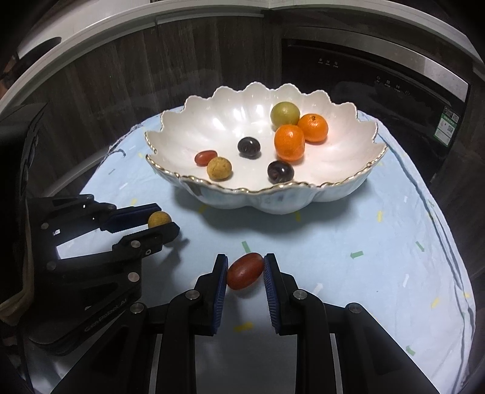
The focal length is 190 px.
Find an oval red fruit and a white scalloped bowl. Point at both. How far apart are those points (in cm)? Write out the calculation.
Oval red fruit: at (245, 271), depth ≈ 11.0 cm
White scalloped bowl: at (348, 188), depth ≈ 12.9 cm
Gap across the image ≈ 9.8 cm
Depth gap = 12.9 - 11.0 = 1.9 cm
Total distance = √(gap across the image² + depth gap²) = √(9.8² + 1.9²) = 10.0 cm
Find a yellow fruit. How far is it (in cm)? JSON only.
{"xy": [159, 218], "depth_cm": 14.6}
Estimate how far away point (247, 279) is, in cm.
10.9
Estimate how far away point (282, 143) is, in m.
0.204
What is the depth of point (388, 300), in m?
0.112
